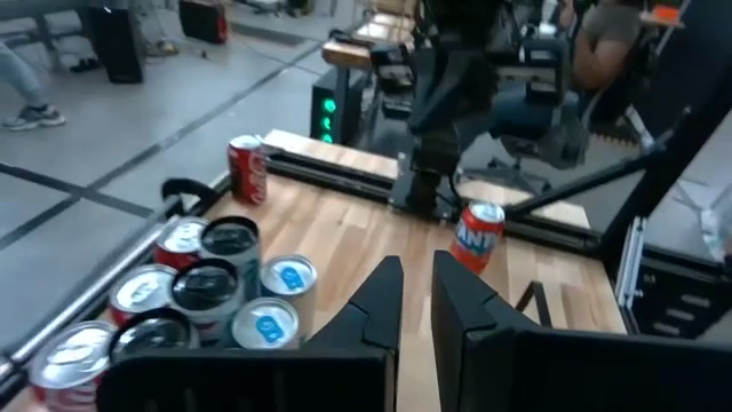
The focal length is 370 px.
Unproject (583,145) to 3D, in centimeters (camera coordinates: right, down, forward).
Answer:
(102.2, -29.9, 174.3)

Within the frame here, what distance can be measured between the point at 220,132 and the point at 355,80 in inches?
48.21

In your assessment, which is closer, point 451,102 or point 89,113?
point 451,102

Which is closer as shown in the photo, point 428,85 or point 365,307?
point 365,307

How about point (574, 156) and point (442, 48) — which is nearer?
point (442, 48)

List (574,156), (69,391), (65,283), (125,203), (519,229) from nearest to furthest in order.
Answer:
(69,391)
(519,229)
(65,283)
(574,156)
(125,203)

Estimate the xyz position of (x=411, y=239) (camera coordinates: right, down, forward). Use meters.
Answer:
(0.079, 0.057, 0.684)

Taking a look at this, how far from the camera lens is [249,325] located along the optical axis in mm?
301

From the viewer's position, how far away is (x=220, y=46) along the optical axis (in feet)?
13.769

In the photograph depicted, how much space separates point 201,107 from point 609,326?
314.4cm

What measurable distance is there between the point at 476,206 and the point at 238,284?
390 mm

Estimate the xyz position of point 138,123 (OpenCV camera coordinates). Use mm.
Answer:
(-1669, -625, 2674)

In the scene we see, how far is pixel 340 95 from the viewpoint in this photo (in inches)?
74.68

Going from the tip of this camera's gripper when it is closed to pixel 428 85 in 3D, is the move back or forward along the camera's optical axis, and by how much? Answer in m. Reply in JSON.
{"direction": "forward", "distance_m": 0.212}

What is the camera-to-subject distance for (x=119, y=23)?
2928 millimetres

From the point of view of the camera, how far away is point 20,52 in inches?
121.58

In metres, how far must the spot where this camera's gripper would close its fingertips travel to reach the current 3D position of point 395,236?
0.580

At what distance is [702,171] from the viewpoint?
122.38 inches

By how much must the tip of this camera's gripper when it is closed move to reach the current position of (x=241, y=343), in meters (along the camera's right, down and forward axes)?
(-0.108, 0.086, 0.178)

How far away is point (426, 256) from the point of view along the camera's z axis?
65.4 cm

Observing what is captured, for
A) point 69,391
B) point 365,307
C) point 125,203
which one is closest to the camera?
point 365,307

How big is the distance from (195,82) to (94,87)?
2.528 ft

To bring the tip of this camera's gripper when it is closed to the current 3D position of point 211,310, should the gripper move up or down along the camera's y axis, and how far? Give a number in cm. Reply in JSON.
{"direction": "down", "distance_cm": 5.9}

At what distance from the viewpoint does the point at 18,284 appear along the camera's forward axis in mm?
1509

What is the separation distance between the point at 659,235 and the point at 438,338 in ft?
10.247

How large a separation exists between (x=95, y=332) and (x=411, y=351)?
12.78 inches

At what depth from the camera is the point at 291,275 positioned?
0.350 meters
